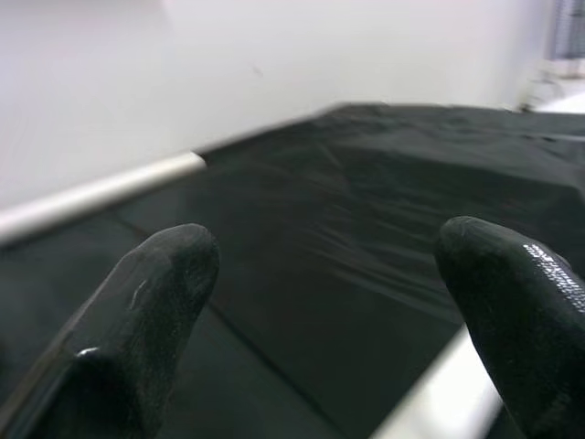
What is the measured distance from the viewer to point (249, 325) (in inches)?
9.84

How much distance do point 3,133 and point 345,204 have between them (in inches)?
17.05

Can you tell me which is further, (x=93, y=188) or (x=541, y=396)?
(x=93, y=188)

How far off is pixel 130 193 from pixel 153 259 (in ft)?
1.594

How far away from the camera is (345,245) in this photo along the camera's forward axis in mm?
320

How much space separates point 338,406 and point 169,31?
0.559 metres

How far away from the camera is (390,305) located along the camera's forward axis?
24.6 cm

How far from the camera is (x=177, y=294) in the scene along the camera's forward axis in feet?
0.249

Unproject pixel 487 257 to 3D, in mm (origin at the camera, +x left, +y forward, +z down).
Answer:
(-40, 76, 8)

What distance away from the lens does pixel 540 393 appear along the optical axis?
0.064 m

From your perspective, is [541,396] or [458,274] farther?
[458,274]

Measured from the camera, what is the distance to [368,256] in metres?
0.301

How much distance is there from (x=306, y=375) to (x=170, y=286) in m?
0.156

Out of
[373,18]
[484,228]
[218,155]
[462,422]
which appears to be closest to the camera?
[484,228]

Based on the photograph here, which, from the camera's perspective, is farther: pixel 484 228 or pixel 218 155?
pixel 218 155

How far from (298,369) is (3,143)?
48.1 cm

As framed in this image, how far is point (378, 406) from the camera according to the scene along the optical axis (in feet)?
0.599

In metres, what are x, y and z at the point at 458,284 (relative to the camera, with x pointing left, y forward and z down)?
(-0.039, 0.088, 0.016)

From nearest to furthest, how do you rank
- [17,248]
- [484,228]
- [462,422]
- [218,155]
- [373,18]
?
1. [484,228]
2. [462,422]
3. [17,248]
4. [218,155]
5. [373,18]

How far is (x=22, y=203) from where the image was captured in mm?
491

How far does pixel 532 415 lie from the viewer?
0.066 meters

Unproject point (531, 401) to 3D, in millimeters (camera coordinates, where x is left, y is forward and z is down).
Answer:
(-43, 66, 33)

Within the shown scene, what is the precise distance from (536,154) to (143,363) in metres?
0.480
